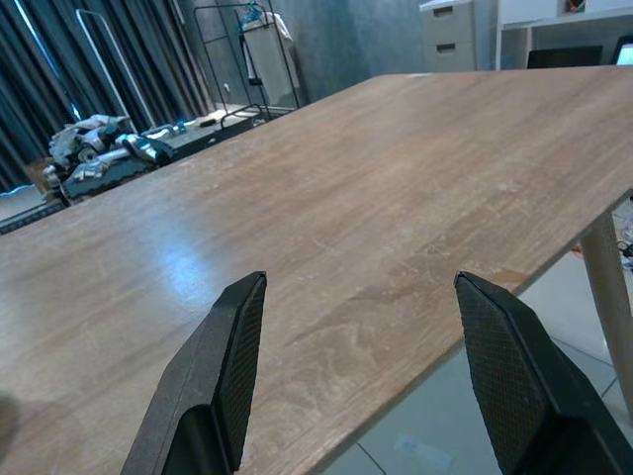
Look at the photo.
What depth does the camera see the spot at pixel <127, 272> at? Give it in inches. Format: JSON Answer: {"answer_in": 16.5}
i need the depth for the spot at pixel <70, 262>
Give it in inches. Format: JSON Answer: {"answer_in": 19.0}
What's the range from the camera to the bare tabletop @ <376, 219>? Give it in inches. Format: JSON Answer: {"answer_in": 15.1}
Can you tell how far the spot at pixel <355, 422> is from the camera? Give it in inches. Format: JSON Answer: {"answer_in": 8.2}
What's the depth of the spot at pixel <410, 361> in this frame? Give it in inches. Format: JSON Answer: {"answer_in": 9.1}
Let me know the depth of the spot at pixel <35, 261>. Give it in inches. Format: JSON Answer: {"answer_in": 20.3}
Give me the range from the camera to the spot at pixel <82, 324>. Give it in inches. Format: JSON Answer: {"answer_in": 14.0}
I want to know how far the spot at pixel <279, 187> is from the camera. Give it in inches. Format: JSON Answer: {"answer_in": 20.5}
